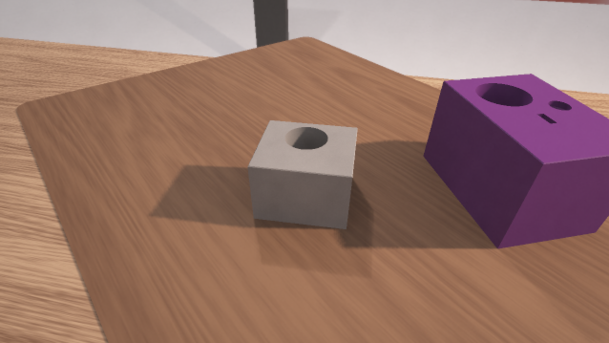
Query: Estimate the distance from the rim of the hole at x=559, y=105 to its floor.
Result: 4 mm
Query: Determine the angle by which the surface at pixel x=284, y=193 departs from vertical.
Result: 0 deg
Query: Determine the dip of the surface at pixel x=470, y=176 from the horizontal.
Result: 90 deg
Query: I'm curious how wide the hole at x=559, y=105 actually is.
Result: 14 mm
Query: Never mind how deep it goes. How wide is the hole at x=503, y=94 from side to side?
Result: 36 mm
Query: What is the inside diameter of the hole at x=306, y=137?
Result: 29 mm
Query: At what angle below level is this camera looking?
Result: 36 deg
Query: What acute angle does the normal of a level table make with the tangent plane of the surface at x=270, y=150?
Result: 90 deg
